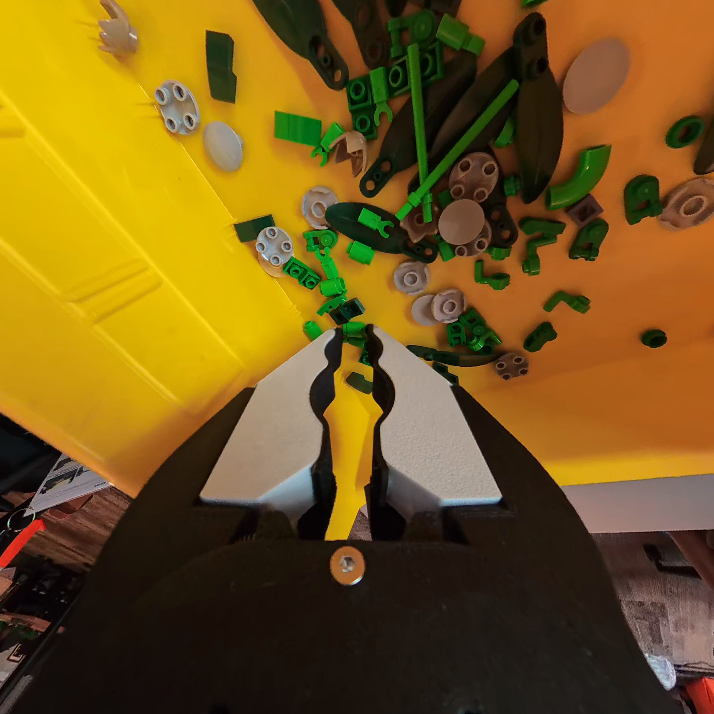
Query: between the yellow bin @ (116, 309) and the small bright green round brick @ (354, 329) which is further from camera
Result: the small bright green round brick
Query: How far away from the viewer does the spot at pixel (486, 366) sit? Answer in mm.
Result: 154 mm
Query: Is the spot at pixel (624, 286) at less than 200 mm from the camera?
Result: yes
